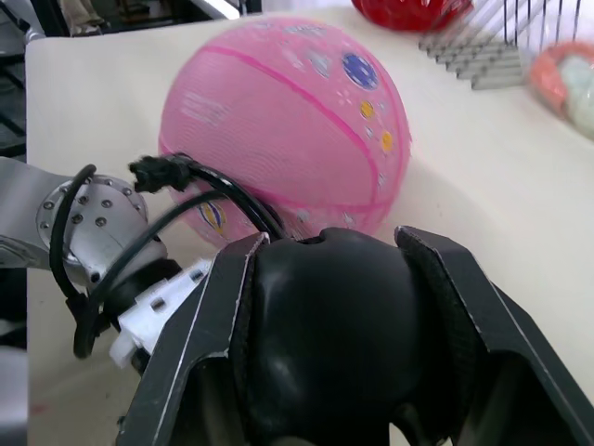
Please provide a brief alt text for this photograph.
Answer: Robot gripper near a tabletop object
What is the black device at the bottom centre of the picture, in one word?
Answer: Gripper
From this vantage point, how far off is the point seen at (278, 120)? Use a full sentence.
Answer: The point seen at (278, 120) appears at a camera distance of 20.0 centimeters.
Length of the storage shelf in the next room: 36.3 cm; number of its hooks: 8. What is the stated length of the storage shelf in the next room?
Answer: The storage shelf in the next room is stated to be 36.3 cm long.
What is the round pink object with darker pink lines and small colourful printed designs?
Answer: A toy ball
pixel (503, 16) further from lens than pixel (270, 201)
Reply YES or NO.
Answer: YES
